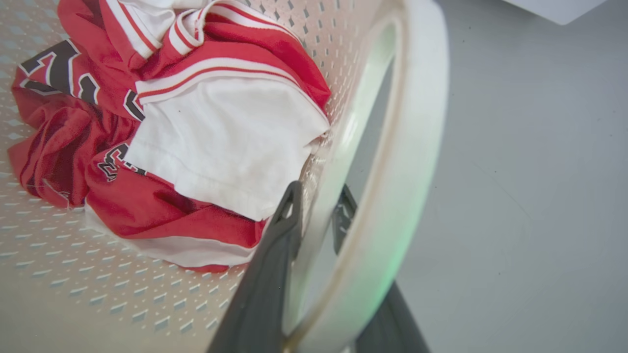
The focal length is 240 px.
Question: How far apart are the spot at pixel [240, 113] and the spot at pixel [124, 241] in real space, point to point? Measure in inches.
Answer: 5.8 in

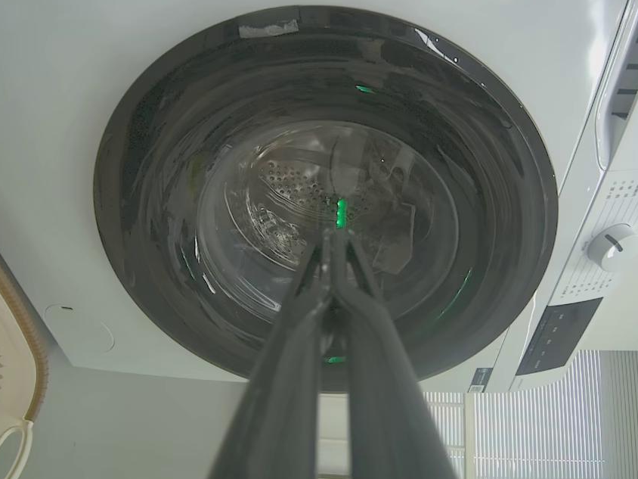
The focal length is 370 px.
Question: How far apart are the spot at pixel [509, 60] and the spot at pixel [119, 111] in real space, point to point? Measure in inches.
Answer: 14.3 in

